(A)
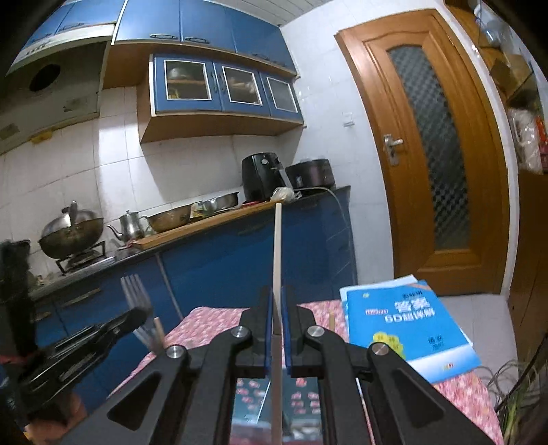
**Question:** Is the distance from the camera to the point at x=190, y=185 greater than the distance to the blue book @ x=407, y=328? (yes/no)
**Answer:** yes

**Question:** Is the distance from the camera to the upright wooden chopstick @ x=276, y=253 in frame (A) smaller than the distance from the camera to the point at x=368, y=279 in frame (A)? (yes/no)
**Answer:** yes

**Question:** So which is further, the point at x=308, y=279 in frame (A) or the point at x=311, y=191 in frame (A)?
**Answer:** the point at x=311, y=191 in frame (A)

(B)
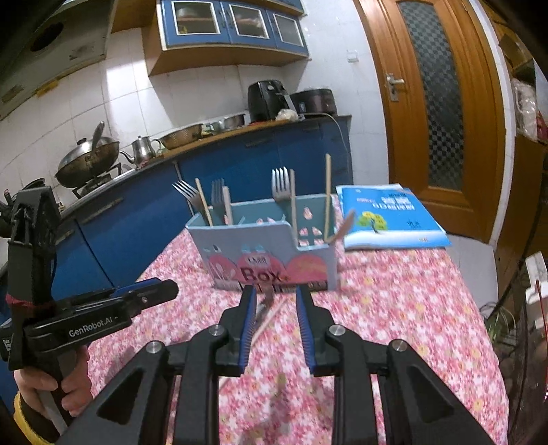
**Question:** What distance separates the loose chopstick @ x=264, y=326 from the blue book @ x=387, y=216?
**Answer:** 0.314 m

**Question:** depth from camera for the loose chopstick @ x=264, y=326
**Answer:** 0.236 m

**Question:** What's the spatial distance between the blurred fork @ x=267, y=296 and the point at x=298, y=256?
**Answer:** 0.075 m

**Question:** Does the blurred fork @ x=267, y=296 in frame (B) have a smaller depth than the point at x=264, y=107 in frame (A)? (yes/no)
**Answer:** yes

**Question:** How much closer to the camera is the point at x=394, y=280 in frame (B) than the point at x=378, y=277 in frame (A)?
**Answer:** 1.157 m

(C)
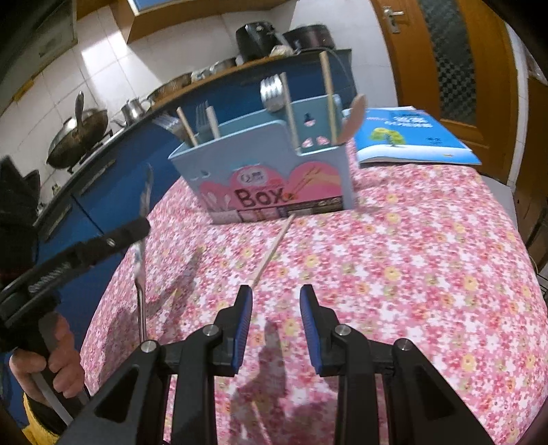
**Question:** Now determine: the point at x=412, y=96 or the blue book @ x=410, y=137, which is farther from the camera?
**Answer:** the point at x=412, y=96

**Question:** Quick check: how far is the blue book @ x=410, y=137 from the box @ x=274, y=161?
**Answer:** 0.253 m

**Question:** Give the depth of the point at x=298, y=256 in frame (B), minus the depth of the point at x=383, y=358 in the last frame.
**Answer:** 0.179 m

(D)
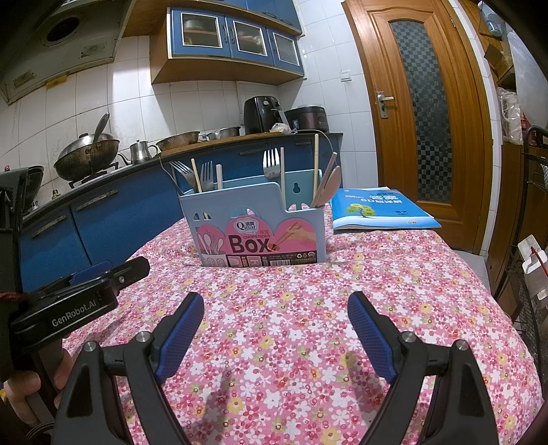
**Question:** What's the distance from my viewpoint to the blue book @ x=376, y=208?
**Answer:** 0.382 m

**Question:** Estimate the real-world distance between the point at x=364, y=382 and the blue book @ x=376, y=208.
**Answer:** 0.345 m

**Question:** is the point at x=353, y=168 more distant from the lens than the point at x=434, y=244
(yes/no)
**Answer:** yes

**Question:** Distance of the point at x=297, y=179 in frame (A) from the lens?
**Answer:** 1.323 m

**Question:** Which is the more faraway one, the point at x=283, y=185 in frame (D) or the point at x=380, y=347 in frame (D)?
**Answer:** the point at x=283, y=185 in frame (D)

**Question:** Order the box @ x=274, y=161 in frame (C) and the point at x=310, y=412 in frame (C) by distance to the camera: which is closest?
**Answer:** the point at x=310, y=412 in frame (C)

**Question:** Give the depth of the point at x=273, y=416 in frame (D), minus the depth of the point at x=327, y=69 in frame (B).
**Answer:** -1.048 m

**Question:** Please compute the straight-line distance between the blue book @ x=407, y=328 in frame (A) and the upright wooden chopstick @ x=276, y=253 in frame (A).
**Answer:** 0.293 m

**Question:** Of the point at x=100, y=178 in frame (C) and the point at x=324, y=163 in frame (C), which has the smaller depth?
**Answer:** the point at x=324, y=163 in frame (C)

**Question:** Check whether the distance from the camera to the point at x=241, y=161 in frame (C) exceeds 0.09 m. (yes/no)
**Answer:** yes

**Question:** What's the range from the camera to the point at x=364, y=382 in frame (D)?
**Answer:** 0.109 m

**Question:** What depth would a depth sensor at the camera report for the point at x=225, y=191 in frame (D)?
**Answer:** 0.239 m

